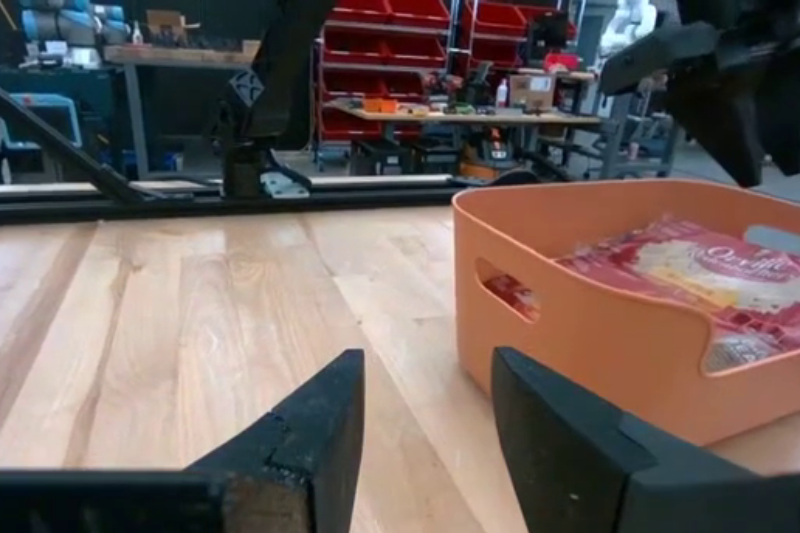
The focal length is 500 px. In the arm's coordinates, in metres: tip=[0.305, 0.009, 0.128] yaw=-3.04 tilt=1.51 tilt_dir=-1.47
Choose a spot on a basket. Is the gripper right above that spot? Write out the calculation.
Basket: pixel (624, 357)
Spot straight below the gripper: below the picture
Error right in the picture ≈ 0.097 m
Error up in the picture ≈ 0.093 m
Picture right, in the arm's axes = (cos(yaw), sin(yaw)) = (cos(-3.04), sin(-3.04)) = (-0.995, -0.101)
Picture up, in the arm's axes = (-sin(yaw), cos(yaw)) = (0.101, -0.995)
Move = error right × picture right + error up × picture up = 0.097 × (-0.995, -0.101) + 0.093 × (0.101, -0.995) = (-0.087, -0.102) m
Goal = tip + move = (0.305, 0.009) + (-0.087, -0.102) = (0.218, -0.093) m
Distance to move = √((-0.087)² + (-0.102)²) = 0.134 m
Lined up (within 0.02 m)? 0.134 ≥ 0.02, so no
